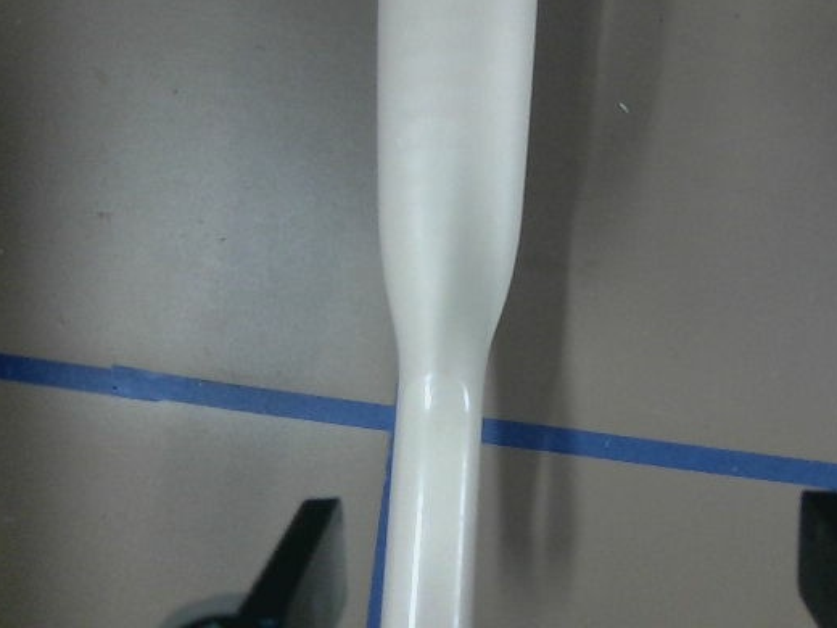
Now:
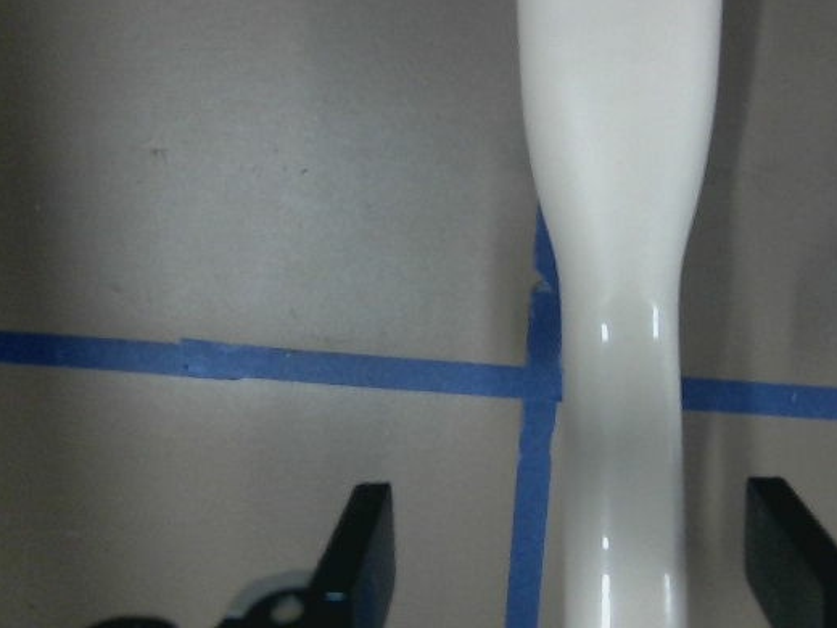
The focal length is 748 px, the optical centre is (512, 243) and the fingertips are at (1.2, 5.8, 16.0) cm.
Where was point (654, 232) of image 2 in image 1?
[468, 329]
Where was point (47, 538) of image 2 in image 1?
out of view
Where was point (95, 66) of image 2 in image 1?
[55, 143]
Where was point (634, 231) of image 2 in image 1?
[453, 327]
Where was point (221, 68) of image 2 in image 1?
[160, 152]
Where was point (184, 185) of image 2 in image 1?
[123, 243]
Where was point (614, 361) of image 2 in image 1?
[432, 428]
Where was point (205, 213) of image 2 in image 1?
[139, 266]
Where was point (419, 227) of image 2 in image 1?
[313, 290]
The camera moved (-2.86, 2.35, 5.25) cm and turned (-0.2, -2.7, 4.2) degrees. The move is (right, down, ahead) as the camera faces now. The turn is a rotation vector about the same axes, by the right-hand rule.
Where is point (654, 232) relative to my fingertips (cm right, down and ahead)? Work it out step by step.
In image 1: (468, 329)
Lens distortion: small
With the camera's turn undone = (468, 329) rotated by (0.2, 2.7, -4.2) degrees = (510, 328)
Parallax in x = 510 − 654 = -144 px
Pixels from centre = 510 − 512 = -2 px
Depth = (focal length × move right − pixels from centre × move ahead) ÷ parallax = (748 × (-2.86) − (-2) × 5.25) ÷ (-144) = (-2139.28 − (-10.5)) ÷ (-144) = -2128.78 ÷ (-144) = 14.8 cm
Right of the camera = (x − centre x) × depth ÷ focal length = (654 − 512) × 14.8 ÷ 748 = 2.8 cm
Down from the camera = (y − centre y) × depth ÷ focal length = (232 − 243) × 14.8 ÷ 748 = -0.2 cm
From the fingertips = (right, down, depth) − fingertips = (2.8, -0.2, 14.8) − (1.2, 5.8, 16.0) = (1.6, -6.0, -1.2) cm
Between the fingers? no
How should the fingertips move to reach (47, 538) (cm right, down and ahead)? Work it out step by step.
In image 1: out of view, so can't triangulate
Depth ≈ 22.6 cm
Right of the camera = (x − centre x) × depth ÷ focal length = (47 − 512) × 22.6 ÷ 748 = -14.0 cm
Down from the camera = (y − centre y) × depth ÷ focal length = (538 − 243) × 22.6 ÷ 748 = 8.9 cm
From the fingertips = (right, down, depth) − fingertips = (-14.0, 8.9, 22.6) − (1.2, 5.8, 16.0) = (-15.2, 3.1, 6.6) cm
Between the fingers? no
